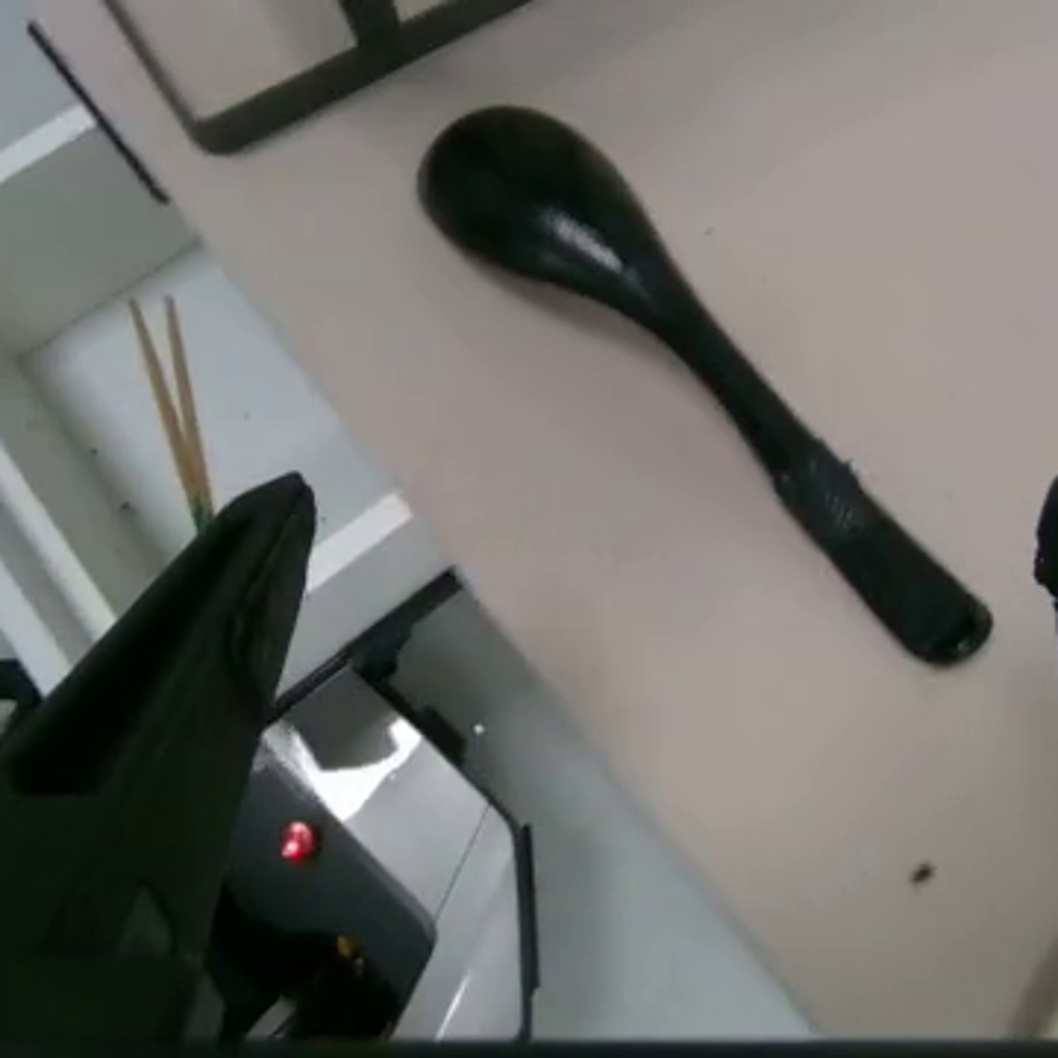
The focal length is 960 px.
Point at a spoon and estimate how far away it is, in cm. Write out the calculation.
Pixel: (709, 368)
Endpoints: (448, 126), (990, 613)
Apparent size = sqrt((990 - 448)**2 + (613 - 126)**2) = 729 px
Physical size ~ 15.0 cm
Distance from the camera = focal length * physical size / apparent size = 960 * 15.0 / 729 = 19.8 cm
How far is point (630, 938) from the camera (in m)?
0.864
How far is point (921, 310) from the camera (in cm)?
20.2
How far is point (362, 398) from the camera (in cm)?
19.6
